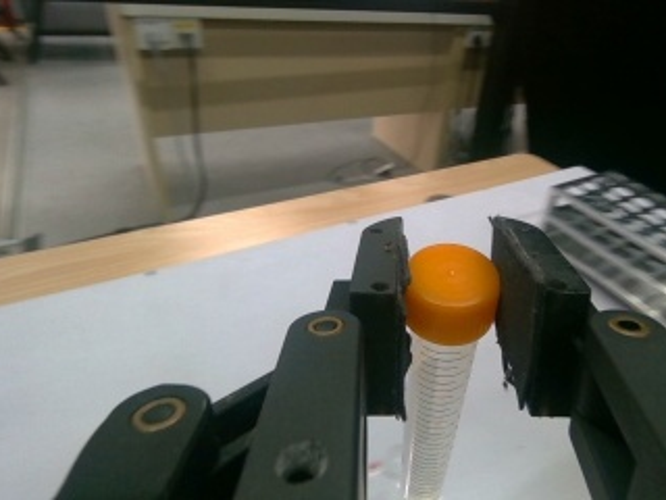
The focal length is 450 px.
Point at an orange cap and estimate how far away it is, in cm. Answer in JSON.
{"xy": [452, 296], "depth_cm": 9.3}
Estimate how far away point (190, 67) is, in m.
1.33
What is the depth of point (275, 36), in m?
1.40
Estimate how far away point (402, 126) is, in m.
2.08
